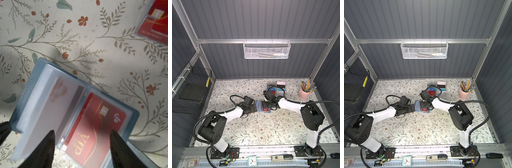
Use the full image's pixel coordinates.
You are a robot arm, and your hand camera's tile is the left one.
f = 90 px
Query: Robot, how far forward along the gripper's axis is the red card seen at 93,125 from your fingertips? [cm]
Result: Roughly 2.9 centimetres
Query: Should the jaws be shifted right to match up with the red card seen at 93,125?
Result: Yep
